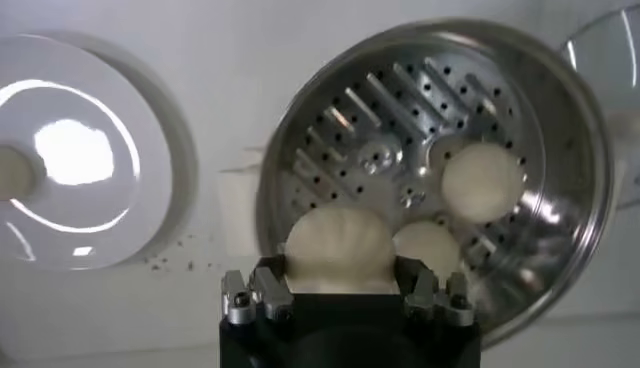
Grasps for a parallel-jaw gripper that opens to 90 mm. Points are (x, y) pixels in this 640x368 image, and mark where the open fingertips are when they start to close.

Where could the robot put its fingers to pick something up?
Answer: [[451, 218], [505, 140]]

